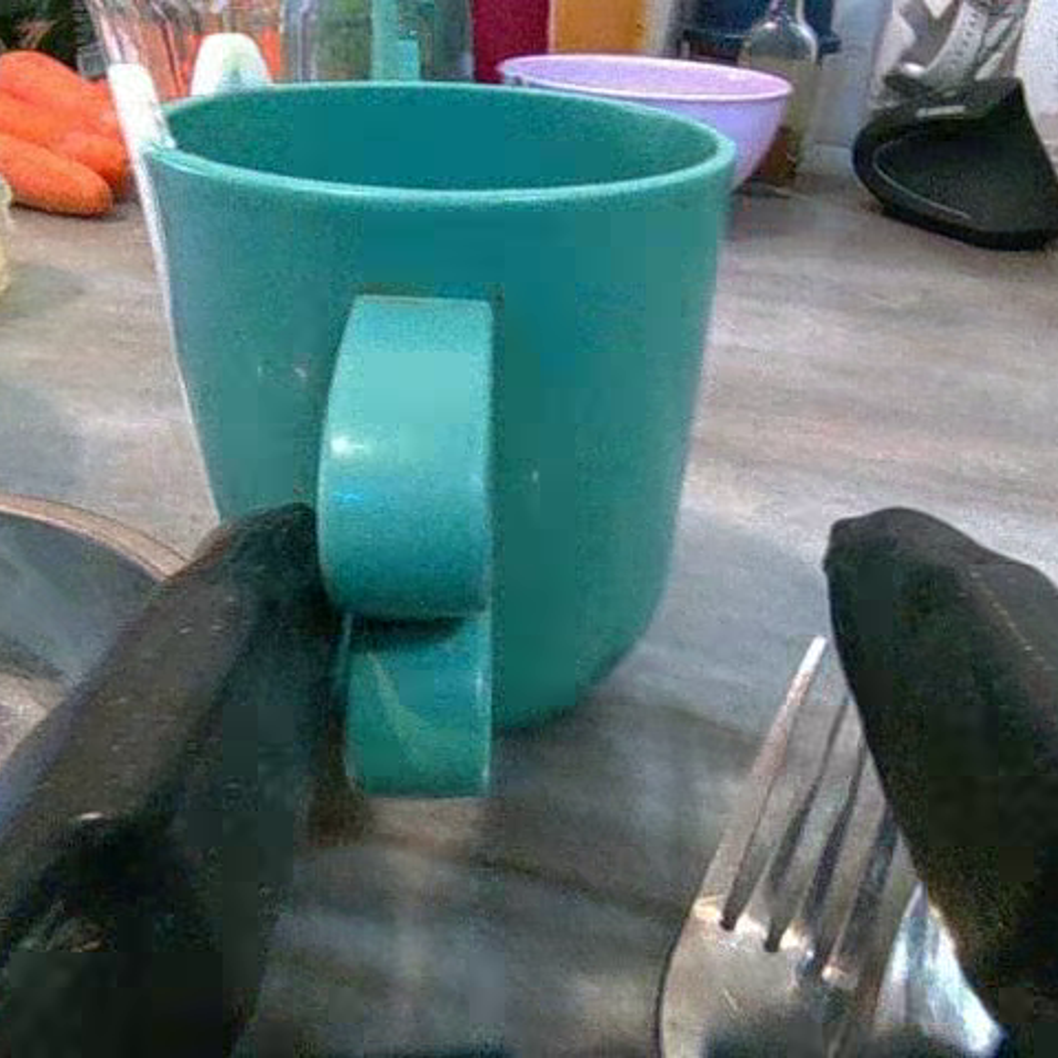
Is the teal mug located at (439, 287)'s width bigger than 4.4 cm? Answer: Yes
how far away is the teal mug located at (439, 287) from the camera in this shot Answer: 0.094 m
